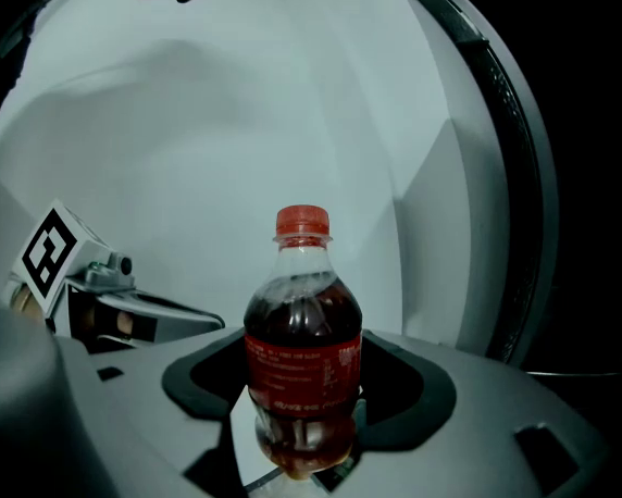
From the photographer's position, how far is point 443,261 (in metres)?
0.38

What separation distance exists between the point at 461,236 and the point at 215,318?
1.671 feet

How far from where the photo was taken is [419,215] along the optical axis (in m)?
0.40

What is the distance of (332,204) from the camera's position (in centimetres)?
45.8

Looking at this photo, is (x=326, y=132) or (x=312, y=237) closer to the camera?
(x=312, y=237)

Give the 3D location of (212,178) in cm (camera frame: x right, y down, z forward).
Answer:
(-17.8, -12.8, 26.0)

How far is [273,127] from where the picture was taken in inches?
13.16

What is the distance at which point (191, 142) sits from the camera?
0.744 ft

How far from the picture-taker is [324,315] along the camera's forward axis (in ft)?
0.20

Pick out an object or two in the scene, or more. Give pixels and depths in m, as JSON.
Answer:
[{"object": "upright cola bottle", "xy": [302, 360], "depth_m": 0.055}]

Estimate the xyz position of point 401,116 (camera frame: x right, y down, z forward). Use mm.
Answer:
(243, -353, 338)

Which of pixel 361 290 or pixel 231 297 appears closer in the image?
pixel 231 297

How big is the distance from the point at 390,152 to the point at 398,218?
6.86 inches

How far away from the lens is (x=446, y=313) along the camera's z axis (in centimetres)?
38.9

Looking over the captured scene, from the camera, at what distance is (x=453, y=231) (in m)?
0.34

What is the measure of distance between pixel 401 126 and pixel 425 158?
10.8 cm

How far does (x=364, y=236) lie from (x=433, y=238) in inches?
7.45

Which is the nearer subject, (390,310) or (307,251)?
(307,251)
